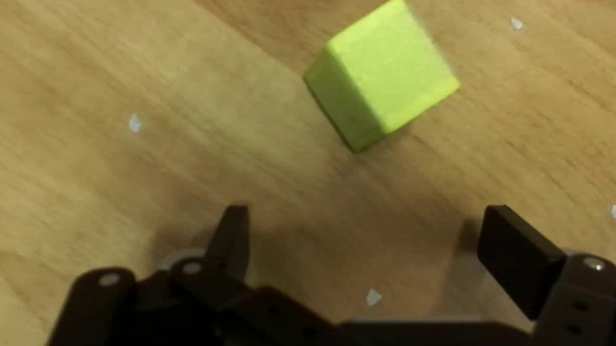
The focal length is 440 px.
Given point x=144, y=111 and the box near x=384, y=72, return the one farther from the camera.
point x=144, y=111
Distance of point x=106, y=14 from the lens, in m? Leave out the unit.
0.158
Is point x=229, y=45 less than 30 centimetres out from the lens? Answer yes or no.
Yes.
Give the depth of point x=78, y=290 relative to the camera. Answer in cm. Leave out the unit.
9.9
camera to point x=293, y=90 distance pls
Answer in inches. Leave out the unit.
6.5
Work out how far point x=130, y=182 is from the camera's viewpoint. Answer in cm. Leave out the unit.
15.6
